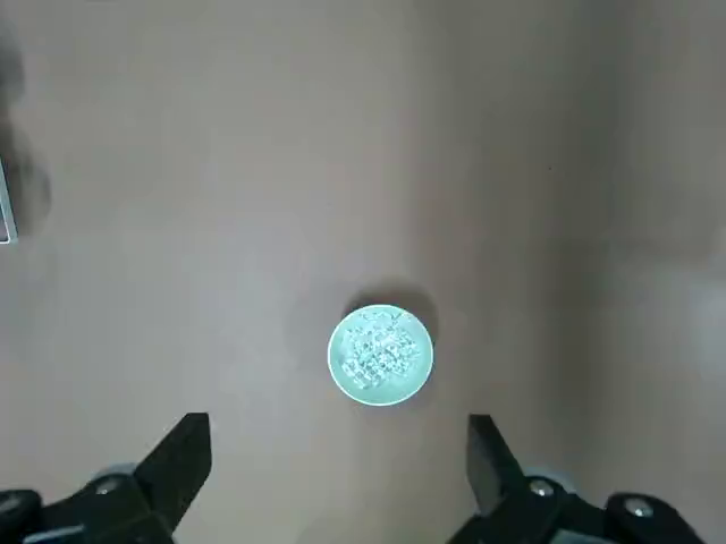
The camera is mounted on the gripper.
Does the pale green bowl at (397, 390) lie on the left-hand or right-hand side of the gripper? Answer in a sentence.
I'd say right.
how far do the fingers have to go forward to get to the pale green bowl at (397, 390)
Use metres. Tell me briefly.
About 0.420 m along the axis.
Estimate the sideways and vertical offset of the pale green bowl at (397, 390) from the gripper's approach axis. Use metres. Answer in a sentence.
Shift 0.045 m right and 0.154 m down.
